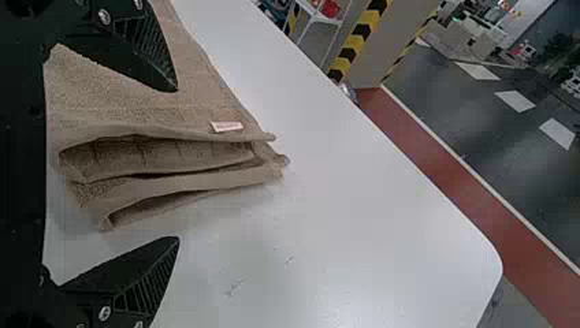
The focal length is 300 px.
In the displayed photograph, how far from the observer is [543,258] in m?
2.058

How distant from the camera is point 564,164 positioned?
4.087 meters

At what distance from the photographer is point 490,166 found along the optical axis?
2.857 meters

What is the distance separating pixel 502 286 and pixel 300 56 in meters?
1.860

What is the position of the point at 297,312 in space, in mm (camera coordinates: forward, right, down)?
(205, 2, 104)

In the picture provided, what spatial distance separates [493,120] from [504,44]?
7.512 metres

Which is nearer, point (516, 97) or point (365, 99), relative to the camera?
point (365, 99)

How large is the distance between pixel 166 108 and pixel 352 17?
6.945 ft

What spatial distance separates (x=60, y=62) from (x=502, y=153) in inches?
155.29

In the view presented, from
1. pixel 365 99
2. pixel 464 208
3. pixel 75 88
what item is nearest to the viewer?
pixel 75 88

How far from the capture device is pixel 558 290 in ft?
6.135

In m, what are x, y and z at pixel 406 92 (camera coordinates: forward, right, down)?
(3.305, 1.256, -0.788)

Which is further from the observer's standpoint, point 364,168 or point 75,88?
point 364,168

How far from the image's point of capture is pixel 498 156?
315.2cm

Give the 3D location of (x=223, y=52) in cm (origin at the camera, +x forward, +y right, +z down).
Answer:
(40.2, -9.6, -15.0)

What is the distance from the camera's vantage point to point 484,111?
13.909 ft

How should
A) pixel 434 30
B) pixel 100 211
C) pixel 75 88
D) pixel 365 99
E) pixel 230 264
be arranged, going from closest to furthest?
pixel 100 211 < pixel 230 264 < pixel 75 88 < pixel 365 99 < pixel 434 30

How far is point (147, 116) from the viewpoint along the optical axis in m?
0.260

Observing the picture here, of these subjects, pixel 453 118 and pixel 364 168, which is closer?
pixel 364 168

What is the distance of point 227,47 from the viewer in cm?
42.0

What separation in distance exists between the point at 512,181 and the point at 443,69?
2.781 meters

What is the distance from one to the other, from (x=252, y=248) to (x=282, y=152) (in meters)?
0.119

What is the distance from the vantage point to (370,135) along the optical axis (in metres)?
0.422
